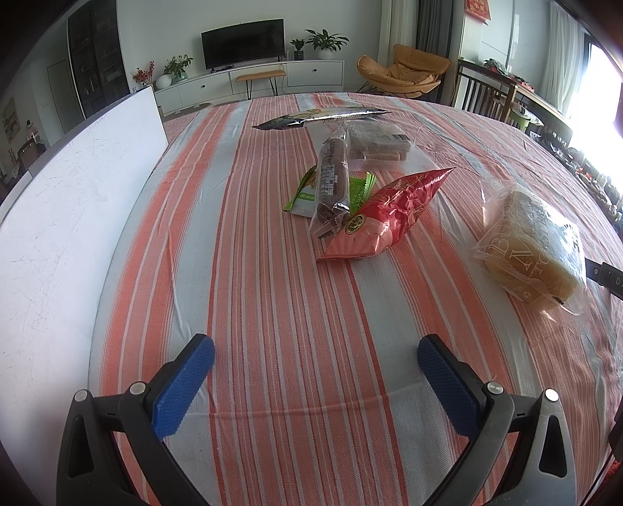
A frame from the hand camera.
### Depth order question: does pixel column 231, row 307 come after pixel column 436, row 161 going away from the camera? Reply YES or NO.
NO

### Give the depth of pixel column 279, row 274 relative to the camera. (Unit: inches)
~5.5 in

### Would pixel column 336, row 309 be more than 4 in from the camera in this shot? Reply YES or NO.
YES

### Is the camera more than 12 in away from pixel column 314, row 296? Reply YES or NO.
NO

### Which is the more faraway one, pixel column 349, row 126 or pixel column 239, row 421?
pixel column 349, row 126

### Estimate the true distance between pixel column 279, row 274 and pixel column 314, row 296. (Unit: inches)
~1.0 in

